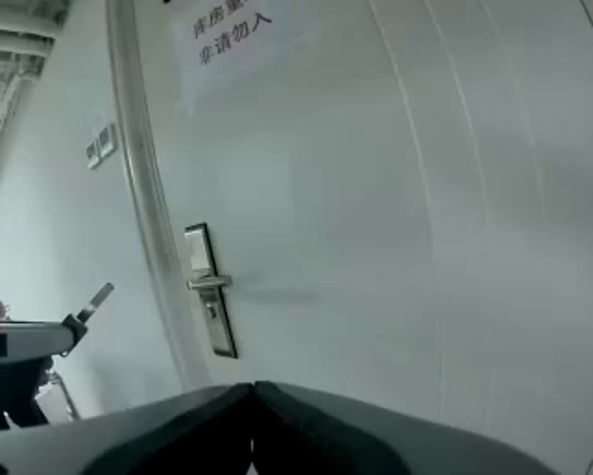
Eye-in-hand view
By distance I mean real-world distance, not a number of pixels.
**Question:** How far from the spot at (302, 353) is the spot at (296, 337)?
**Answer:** About 1.4 in

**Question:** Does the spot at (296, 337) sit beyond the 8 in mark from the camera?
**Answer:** Yes

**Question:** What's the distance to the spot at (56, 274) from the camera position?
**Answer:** About 45.2 in

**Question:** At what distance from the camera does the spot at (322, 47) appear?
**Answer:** About 16.8 in

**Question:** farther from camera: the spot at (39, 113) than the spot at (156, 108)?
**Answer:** Yes

